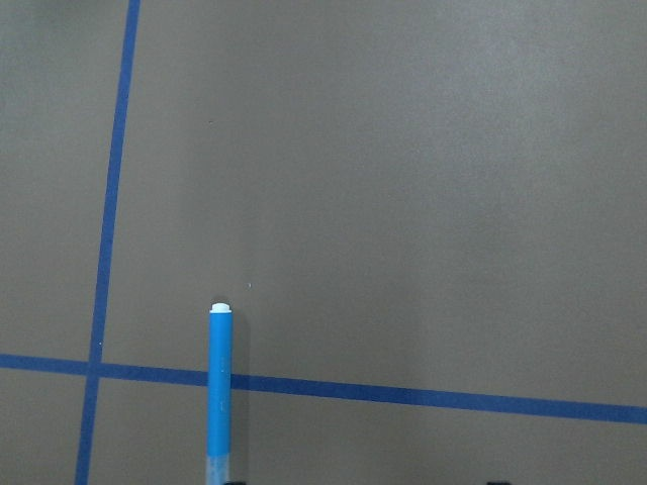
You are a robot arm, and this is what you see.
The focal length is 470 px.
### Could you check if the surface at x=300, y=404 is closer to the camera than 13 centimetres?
No.

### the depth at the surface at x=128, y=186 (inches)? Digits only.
13.8

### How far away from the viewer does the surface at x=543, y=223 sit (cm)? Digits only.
30.1

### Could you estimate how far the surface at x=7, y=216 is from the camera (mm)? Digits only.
364

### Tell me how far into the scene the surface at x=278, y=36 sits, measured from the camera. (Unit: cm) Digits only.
34.9

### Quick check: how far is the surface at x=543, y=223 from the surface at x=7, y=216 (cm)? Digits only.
39.5

